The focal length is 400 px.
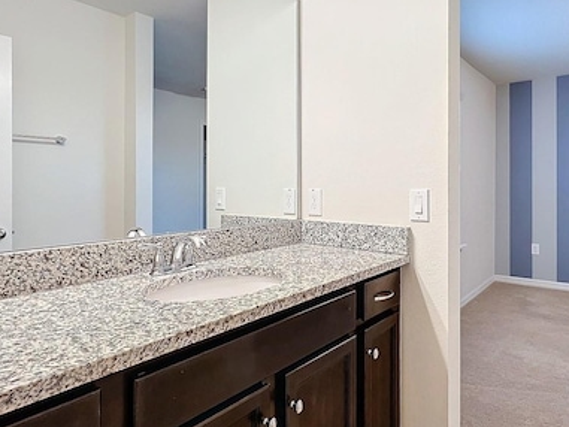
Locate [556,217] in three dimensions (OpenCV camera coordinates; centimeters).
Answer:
(307, 4, 410)

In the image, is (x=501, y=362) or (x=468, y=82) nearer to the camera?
(x=501, y=362)

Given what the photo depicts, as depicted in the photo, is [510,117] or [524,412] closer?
[524,412]

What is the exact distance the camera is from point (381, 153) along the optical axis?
63.0 inches

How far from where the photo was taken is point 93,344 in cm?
81

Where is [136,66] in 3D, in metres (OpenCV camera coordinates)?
(-0.51, -0.53, 1.49)

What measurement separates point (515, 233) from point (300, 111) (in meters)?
3.77

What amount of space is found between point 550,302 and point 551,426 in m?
2.32

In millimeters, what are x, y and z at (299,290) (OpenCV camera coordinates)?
(50, 205, 1117)

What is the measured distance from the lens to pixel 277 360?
108 cm

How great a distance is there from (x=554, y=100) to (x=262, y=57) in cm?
382

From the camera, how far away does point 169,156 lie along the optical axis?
1633 millimetres

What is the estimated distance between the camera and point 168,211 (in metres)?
1.60

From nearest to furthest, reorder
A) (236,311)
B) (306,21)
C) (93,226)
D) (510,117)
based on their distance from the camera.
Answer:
(236,311)
(93,226)
(306,21)
(510,117)

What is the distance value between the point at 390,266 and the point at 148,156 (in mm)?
975

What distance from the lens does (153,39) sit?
59.7 inches

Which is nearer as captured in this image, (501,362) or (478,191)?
(501,362)

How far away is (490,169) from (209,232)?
3.91 meters

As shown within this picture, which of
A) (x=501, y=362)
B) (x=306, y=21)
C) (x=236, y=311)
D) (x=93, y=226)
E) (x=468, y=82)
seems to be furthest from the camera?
(x=468, y=82)

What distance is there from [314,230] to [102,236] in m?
0.86

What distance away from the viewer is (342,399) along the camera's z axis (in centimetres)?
132

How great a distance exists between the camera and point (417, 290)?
153cm

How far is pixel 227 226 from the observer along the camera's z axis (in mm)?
1770
